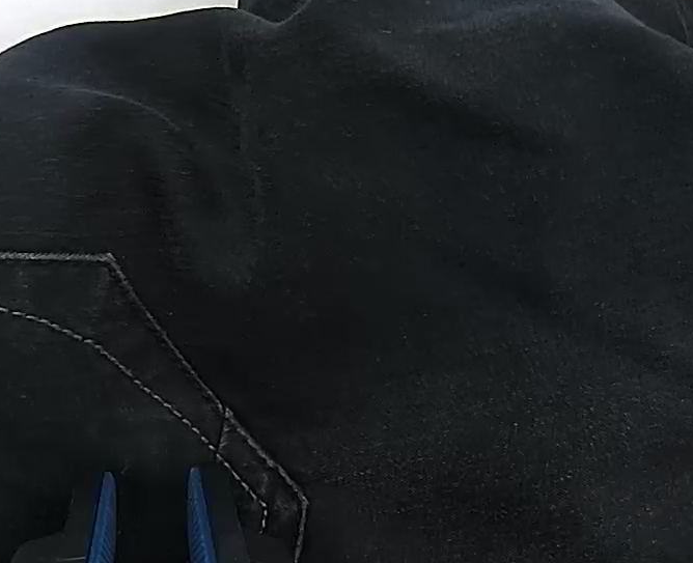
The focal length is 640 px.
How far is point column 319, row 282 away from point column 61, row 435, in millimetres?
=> 64 millimetres.
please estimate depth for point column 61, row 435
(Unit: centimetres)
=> 12.1 centimetres.
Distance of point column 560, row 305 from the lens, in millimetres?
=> 144 millimetres.
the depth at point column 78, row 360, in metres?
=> 0.126 metres.
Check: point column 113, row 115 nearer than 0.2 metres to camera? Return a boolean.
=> True
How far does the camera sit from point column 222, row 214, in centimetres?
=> 14.4 centimetres.
